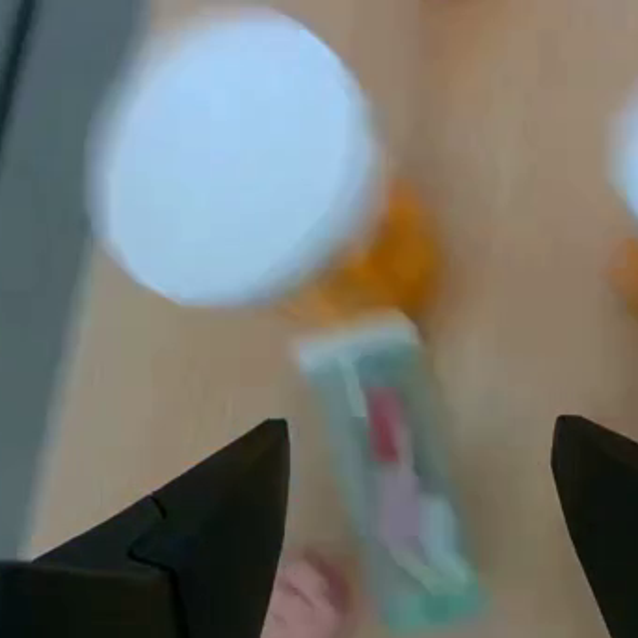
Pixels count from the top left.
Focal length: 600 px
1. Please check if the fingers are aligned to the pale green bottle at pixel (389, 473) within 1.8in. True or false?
True.
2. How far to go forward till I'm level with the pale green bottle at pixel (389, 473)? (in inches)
0.9in.
